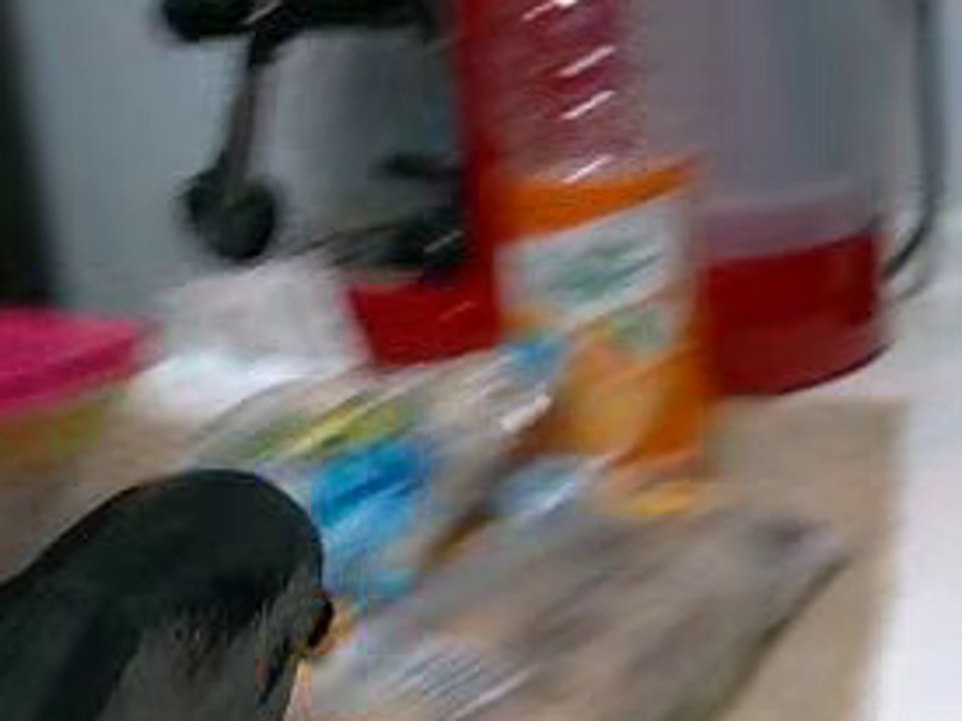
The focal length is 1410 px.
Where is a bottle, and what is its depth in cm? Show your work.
Position in the image: (596, 176)
Opposite edges: (501, 150), (672, 139)
Apparent size = sqrt((672 - 501)^2 + (150 - 139)^2) = 171 px
True size ≈ 4.6 cm
Distance = focal length * true size / apparent size = 1410 * 4.6 / 171 = 37.9 cm
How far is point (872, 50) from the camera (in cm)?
54.2
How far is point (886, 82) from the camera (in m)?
0.558
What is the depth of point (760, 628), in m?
0.285
